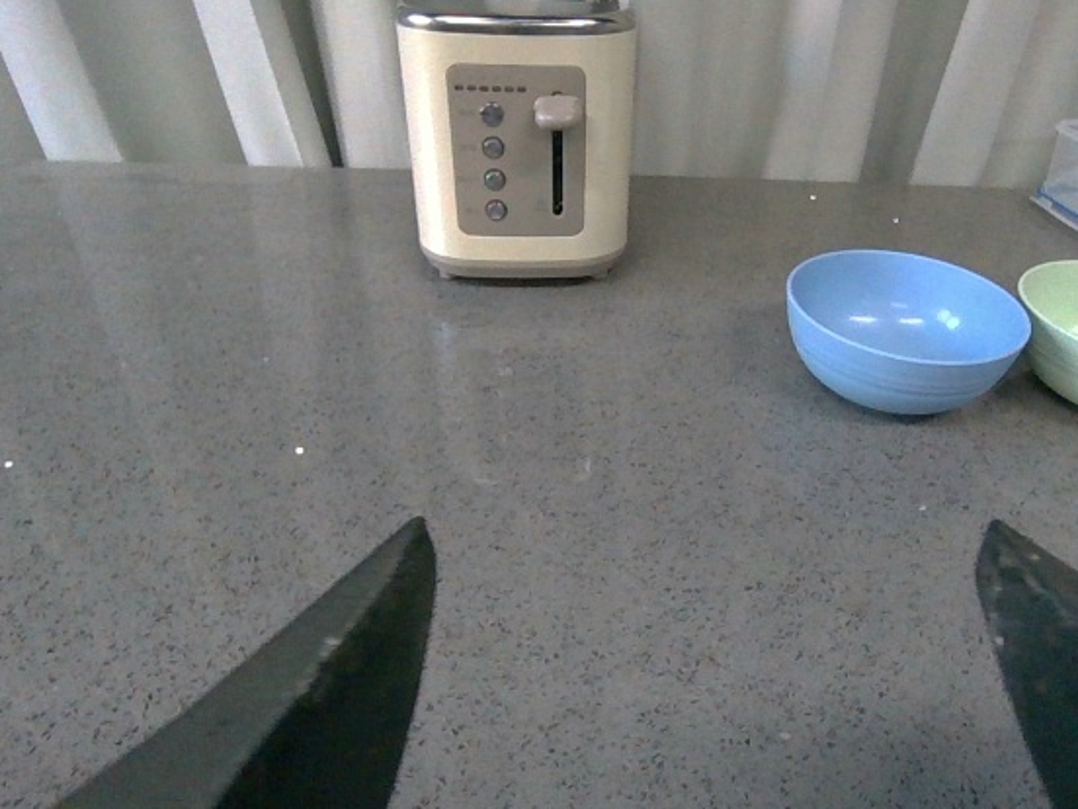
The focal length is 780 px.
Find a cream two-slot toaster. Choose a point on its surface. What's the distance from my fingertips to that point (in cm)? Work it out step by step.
Where the fingertips would meet: pixel (692, 547), depth ≈ 10.2 cm
Cream two-slot toaster: pixel (514, 57), depth ≈ 46.1 cm
Ahead = object depth - fingertip depth = 46.1 - 10.2 = 35.9 cm
Right of the fingertips ≈ -7.4 cm
Down from the fingertips ≈ -21.4 cm
Straight-line distance = √(ahead² + right² + down²) = √(35.9² + (-7.4)² + (-21.4)²) = 42.4 cm
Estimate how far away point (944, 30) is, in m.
0.725
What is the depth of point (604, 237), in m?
0.540
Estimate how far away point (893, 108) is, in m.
0.774
